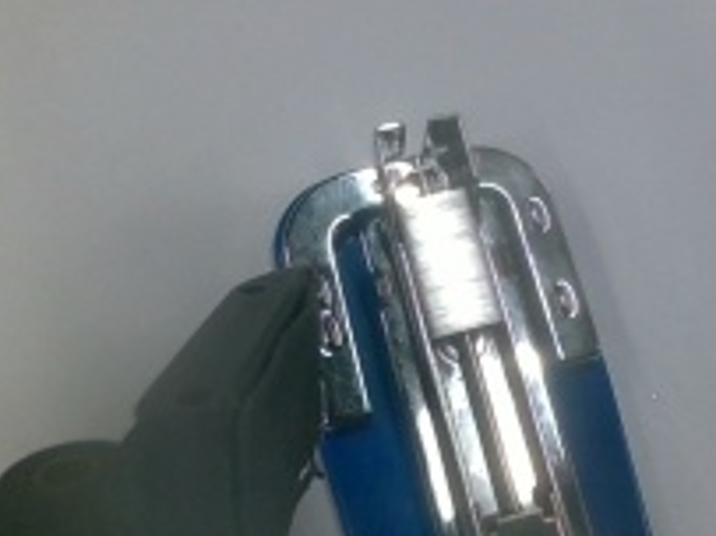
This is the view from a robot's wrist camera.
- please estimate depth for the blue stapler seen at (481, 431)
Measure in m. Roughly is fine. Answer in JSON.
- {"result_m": 0.12}
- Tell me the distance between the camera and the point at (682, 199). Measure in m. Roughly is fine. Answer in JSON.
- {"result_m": 0.16}
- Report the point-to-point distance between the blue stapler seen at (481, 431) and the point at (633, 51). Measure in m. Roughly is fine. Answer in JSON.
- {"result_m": 0.10}
